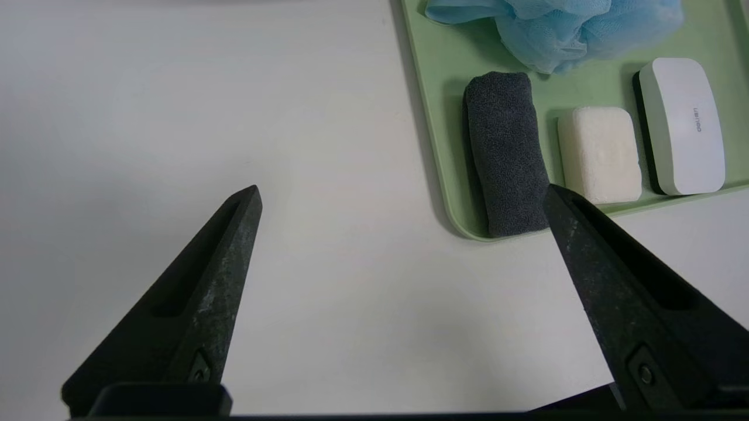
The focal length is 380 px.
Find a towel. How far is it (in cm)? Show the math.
Location: (506, 151)
Endpoints: (492, 72), (523, 233)
Span in pixels = √((523 − 492)² + (233 − 72)²) = 164 px
Actual span ≈ 12.6 cm
Depth = focal length × actual span ÷ span in pixels = 380 × 12.6 ÷ 164 = 29.2 cm
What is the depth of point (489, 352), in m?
0.31
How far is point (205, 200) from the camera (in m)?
0.27
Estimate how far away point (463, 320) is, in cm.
30.4
